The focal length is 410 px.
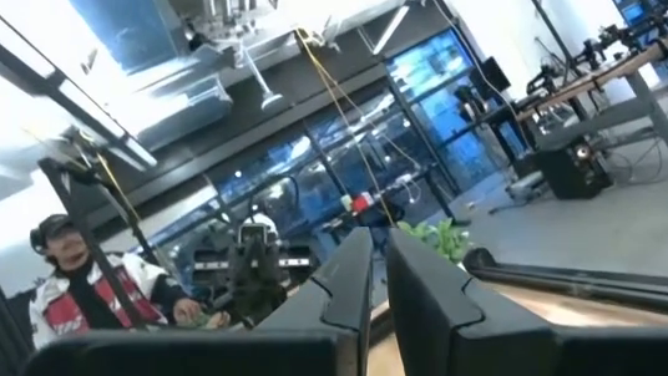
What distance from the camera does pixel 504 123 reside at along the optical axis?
4343 millimetres

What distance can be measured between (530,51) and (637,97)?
5.964ft

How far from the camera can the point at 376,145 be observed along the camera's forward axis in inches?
209.17

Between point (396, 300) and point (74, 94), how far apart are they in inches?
158.57

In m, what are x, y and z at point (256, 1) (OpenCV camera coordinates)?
(-0.752, -1.807, 3.904)

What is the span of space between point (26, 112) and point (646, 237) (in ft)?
14.911

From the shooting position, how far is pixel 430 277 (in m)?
0.076

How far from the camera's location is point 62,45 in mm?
3144

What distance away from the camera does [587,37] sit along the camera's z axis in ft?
12.778

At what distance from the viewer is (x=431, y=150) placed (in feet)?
17.527

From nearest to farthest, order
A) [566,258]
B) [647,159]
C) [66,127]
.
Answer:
[566,258], [647,159], [66,127]

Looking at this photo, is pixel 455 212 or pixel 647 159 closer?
pixel 647 159

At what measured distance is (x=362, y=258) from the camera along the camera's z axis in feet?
0.280

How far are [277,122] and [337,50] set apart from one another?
49.59 inches

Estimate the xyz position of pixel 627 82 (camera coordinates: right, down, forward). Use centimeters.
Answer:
(226.5, -81.1, 300.7)

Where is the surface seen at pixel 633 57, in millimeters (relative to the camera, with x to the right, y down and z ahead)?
(2097, -909, 2720)

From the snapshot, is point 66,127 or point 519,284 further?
point 66,127

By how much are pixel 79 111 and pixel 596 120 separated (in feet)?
14.241

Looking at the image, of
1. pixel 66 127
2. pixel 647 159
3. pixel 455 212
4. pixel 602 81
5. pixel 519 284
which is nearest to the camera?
pixel 519 284

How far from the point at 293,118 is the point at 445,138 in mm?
2026

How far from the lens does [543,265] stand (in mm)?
2607

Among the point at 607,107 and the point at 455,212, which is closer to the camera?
the point at 607,107

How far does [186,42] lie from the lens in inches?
154.55
